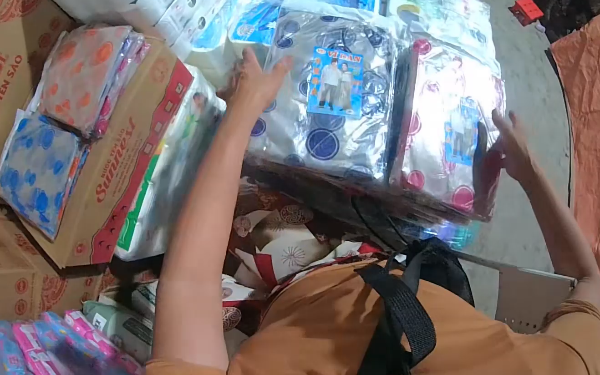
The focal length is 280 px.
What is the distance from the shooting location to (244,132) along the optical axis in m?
0.319

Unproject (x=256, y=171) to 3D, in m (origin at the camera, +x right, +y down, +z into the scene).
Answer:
(-0.097, -0.035, 0.623)

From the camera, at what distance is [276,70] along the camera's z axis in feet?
1.166

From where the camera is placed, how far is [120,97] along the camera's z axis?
40.9 centimetres

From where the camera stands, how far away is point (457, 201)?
0.380 metres

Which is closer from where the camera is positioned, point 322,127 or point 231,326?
point 322,127

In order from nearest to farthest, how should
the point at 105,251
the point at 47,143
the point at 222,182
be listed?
the point at 222,182 < the point at 47,143 < the point at 105,251

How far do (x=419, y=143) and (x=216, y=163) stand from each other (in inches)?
11.06

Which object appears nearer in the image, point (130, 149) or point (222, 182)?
point (222, 182)

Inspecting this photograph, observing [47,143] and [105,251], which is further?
[105,251]

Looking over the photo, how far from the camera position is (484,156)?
0.392m

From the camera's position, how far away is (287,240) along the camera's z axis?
0.491 meters

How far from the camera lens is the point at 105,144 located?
39.8 cm

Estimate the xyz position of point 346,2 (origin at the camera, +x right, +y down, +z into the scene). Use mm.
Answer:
(142, -513, 655)

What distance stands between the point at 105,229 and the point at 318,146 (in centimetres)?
45.1

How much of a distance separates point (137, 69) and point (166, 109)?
4.87 inches

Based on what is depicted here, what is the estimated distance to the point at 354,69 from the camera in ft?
1.342

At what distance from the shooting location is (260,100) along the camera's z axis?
332 mm

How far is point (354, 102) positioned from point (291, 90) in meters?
0.095

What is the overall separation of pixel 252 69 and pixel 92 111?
11.61 inches

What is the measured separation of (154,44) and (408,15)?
654 mm

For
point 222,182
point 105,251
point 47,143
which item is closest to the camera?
point 222,182

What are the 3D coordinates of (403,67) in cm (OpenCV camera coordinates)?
(18.4, -20.4, 43.2)
